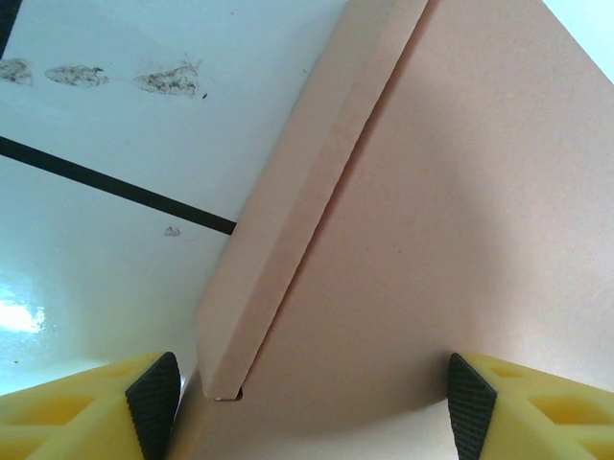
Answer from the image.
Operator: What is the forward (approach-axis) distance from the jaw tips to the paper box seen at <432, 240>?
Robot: approximately 0.007m
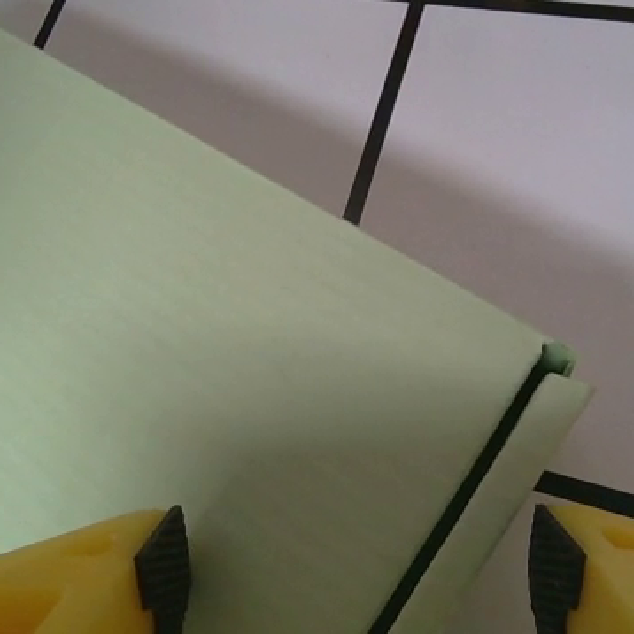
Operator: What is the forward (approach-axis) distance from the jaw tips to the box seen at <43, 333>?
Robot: approximately 0.030m
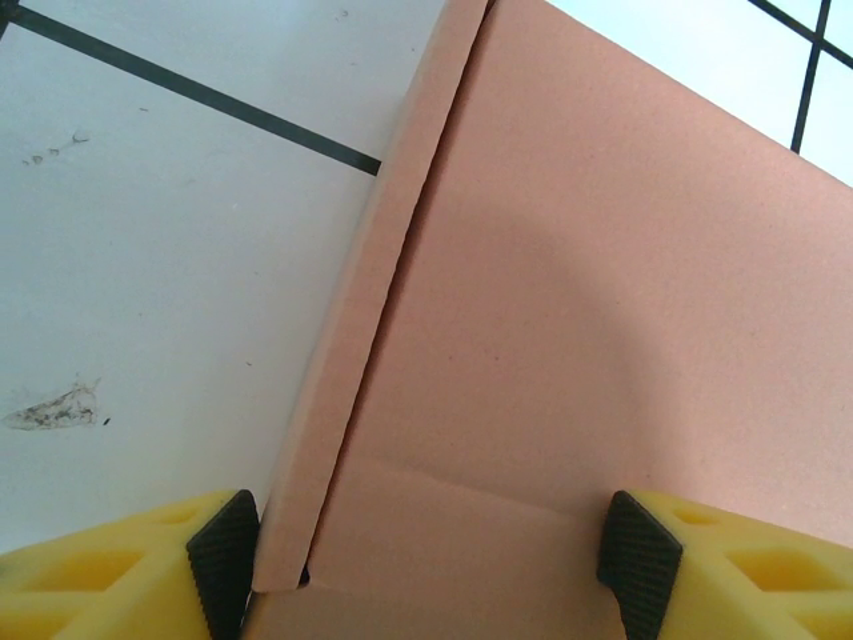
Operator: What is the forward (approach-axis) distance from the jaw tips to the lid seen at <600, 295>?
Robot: approximately 0.011m
